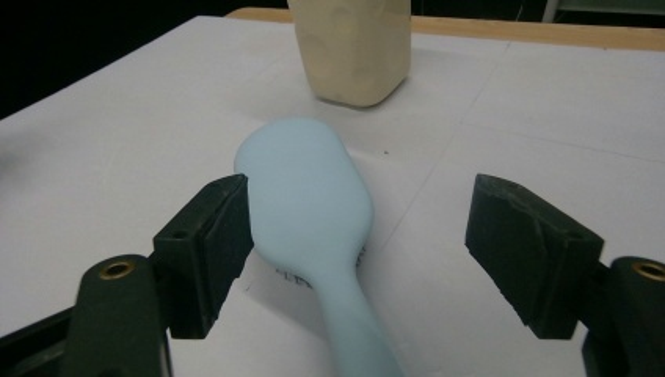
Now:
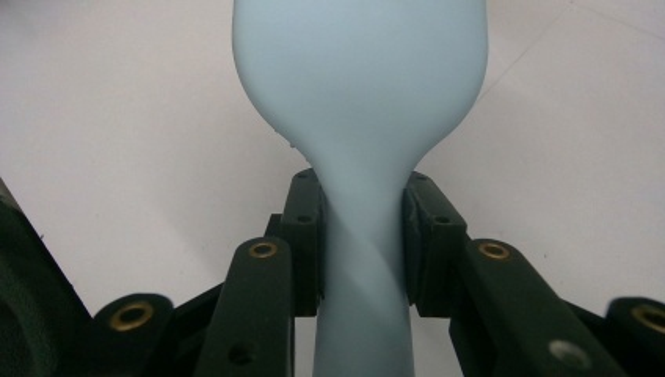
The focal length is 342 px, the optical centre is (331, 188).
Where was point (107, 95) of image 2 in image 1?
[39, 291]
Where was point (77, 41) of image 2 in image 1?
[21, 241]
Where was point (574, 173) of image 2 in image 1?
hidden
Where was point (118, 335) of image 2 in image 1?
on the gripper
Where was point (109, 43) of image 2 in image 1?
[51, 237]
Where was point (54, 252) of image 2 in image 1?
out of view
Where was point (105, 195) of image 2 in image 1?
out of view
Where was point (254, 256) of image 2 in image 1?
on the gripper
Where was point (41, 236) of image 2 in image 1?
out of view
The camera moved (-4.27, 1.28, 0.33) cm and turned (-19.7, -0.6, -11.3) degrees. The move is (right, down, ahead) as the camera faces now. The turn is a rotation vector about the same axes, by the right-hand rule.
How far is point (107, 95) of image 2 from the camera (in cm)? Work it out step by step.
In image 1: (39, 291)
Lens distortion: small
Without the rotation = (39, 291) rotated by (19.7, 0.6, 11.3) degrees = (46, 114)
Disparity in x = 46 − 107 = -61 px
Pixels from centre = 46 − 331 = -285 px
Depth = (focal length × move right − pixels from centre × move ahead) / disparity = (342 × (-4.27) − (-285) × 0.33) / (-61) = (-1460.34 − (-94.05)) / (-61) = -1366.29 / (-61) = 22.4 cm
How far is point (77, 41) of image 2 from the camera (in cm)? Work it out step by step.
In image 1: (21, 241)
Lens distortion: small
Without the rotation = (21, 241) rotated by (19.7, 0.6, 11.3) degrees = (23, 59)
Disparity in x = 23 − 77 = -54 px
Pixels from centre = 23 − 331 = -308 px
Depth = (focal length × move right − pixels from centre × move ahead) / disparity = (342 × (-4.27) − (-308) × 0.33) / (-54) = (-1460.34 − (-101.64)) / (-54) = -1358.7 / (-54) = 25.2 cm
